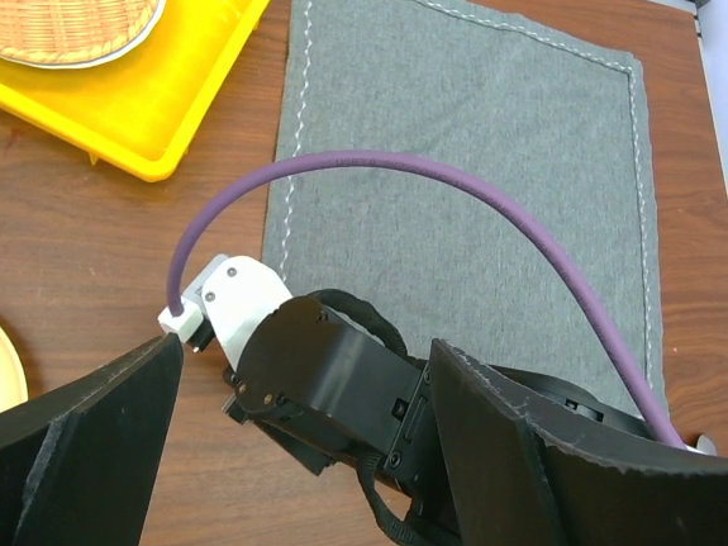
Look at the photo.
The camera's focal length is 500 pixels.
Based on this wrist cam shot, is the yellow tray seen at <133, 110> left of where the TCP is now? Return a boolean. True
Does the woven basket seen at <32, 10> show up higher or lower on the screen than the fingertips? In the picture, the woven basket seen at <32, 10> appears higher than the fingertips.
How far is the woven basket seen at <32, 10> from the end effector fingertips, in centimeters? It's 39.7 centimeters.
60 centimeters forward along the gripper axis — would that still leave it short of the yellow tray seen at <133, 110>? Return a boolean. False
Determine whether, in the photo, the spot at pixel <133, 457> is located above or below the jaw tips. In the photo, the spot at pixel <133, 457> is below the jaw tips.
